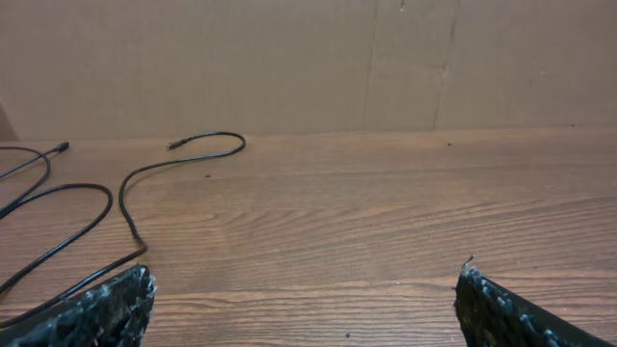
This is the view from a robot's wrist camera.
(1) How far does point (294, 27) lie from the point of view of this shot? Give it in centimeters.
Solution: It's about 53.4 cm away.
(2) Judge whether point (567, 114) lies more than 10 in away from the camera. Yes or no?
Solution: yes
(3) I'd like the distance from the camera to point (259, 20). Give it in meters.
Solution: Roughly 0.525 m from the viewpoint.
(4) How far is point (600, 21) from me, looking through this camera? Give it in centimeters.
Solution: 56.4 cm, roughly.
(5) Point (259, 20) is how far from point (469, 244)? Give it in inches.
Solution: Just about 18.2 in.
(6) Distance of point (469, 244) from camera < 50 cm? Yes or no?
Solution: yes
